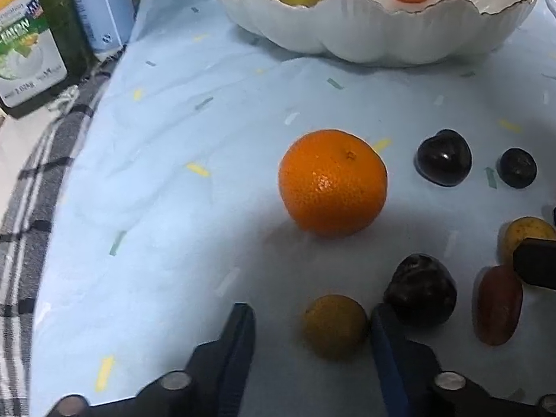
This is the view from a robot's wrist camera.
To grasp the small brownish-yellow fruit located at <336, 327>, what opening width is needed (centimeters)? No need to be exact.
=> ~2 centimeters
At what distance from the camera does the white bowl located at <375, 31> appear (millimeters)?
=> ~193 millimeters
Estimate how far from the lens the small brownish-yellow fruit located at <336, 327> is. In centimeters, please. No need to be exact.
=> ~12 centimeters
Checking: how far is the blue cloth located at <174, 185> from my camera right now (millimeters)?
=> ~179 millimeters
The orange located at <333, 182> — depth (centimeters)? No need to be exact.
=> ~14 centimeters
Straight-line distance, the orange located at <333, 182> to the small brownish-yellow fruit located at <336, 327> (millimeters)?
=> ~53 millimeters
